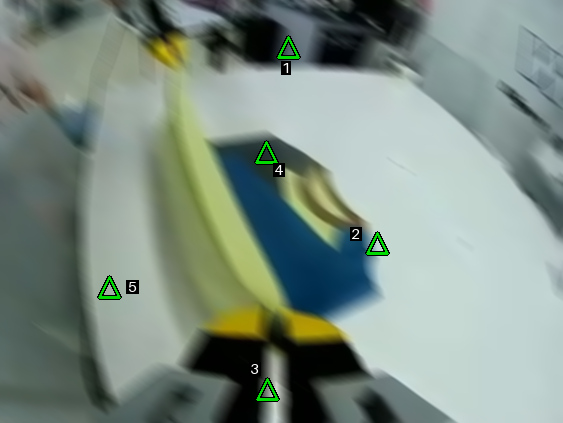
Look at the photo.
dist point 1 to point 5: 2582mm
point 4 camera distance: 436mm
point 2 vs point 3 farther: point 2
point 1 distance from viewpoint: 2159mm
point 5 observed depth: 252mm
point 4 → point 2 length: 239mm
